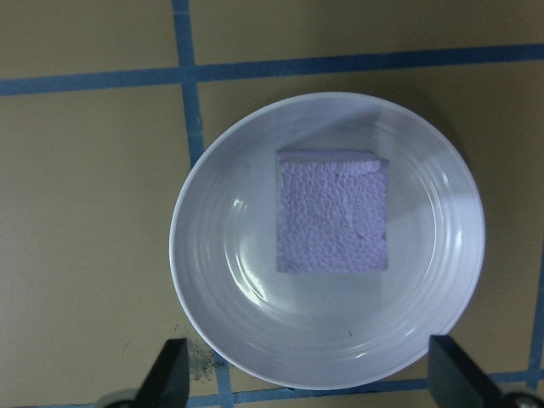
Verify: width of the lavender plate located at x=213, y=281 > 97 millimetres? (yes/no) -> yes
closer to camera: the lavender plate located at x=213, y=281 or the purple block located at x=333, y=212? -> the purple block
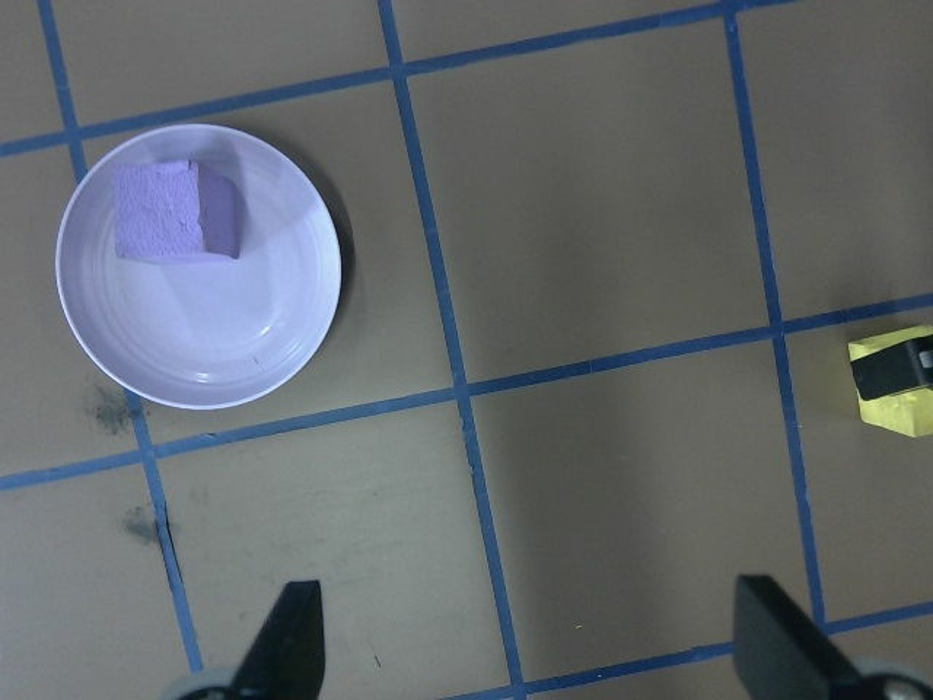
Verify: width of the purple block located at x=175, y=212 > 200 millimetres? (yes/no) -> no
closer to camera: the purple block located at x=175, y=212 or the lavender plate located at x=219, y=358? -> the purple block
